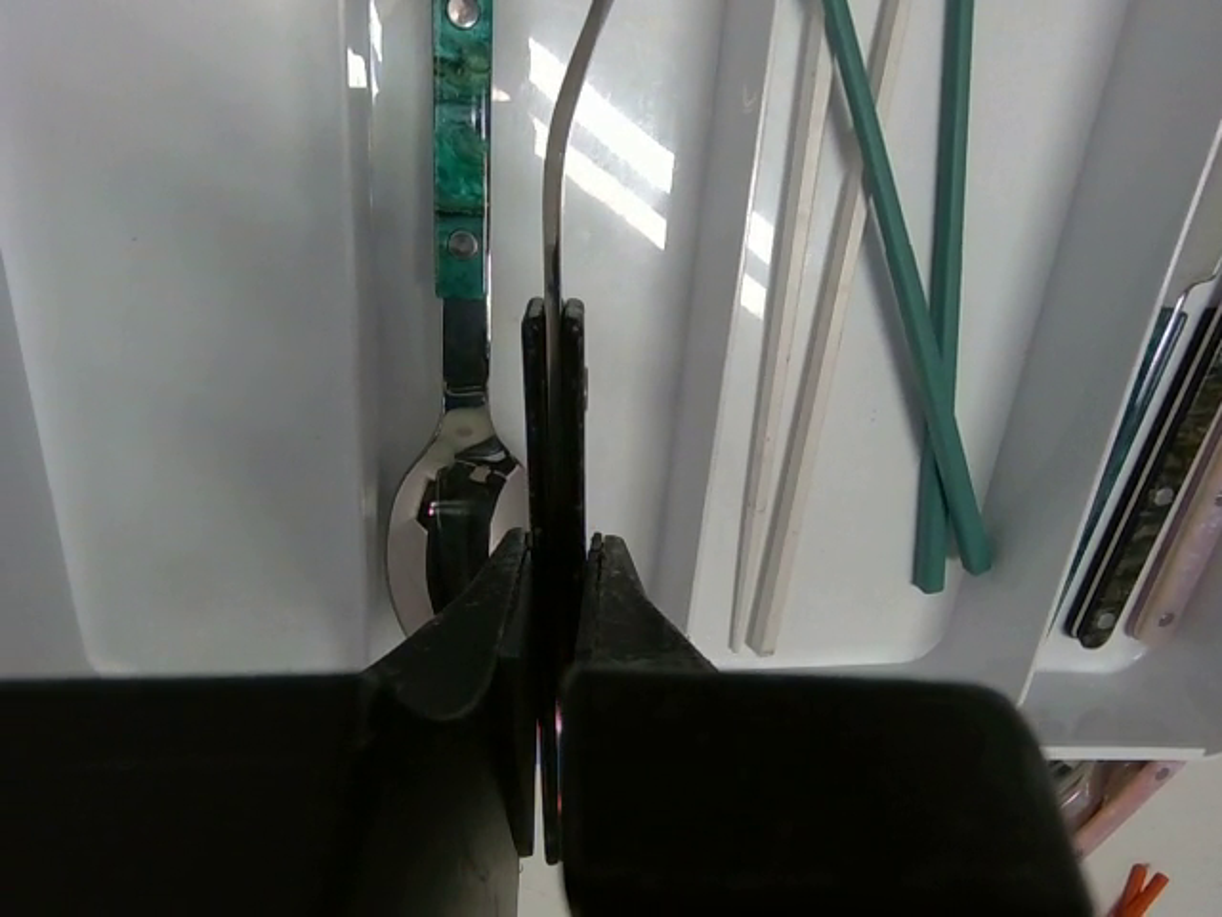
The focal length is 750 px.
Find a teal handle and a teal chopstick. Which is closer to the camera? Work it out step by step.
Teal handle: at (461, 48), depth ≈ 15.5 cm
Teal chopstick: at (902, 262), depth ≈ 19.0 cm
Depths: 15.5 < 19.0
Closer: teal handle
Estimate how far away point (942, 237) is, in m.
0.192
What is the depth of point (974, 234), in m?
0.196
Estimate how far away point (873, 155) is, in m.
0.178
